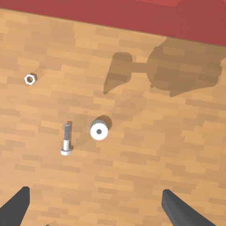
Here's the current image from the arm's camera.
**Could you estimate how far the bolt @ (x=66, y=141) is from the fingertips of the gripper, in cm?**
The bolt @ (x=66, y=141) is 15.9 centimeters away.

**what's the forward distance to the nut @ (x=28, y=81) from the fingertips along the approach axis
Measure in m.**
0.163 meters along the approach axis.

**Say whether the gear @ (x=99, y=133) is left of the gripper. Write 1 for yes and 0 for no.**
0

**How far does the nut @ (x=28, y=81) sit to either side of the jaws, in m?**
Approximately 0.086 meters left.

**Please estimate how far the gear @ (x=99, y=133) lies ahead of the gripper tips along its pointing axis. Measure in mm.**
Still 150 millimeters.

